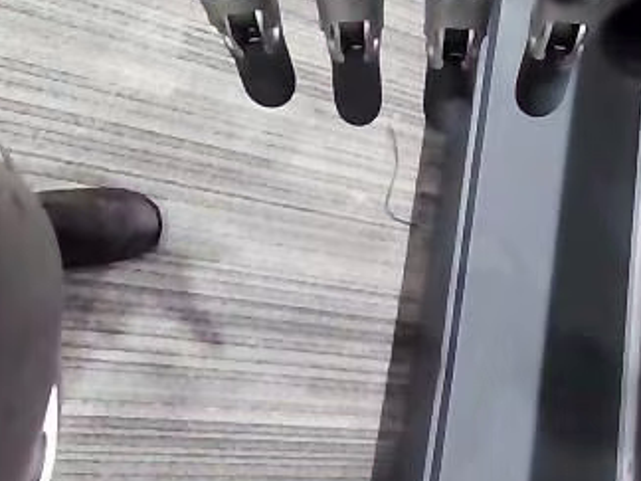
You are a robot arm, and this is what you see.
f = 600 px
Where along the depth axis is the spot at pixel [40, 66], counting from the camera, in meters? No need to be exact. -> 0.58
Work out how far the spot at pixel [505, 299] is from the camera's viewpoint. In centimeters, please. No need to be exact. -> 55
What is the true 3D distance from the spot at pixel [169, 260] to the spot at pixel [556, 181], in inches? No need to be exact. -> 15
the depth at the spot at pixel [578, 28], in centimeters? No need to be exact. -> 11
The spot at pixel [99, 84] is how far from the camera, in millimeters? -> 590
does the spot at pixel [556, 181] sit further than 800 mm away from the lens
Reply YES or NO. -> NO
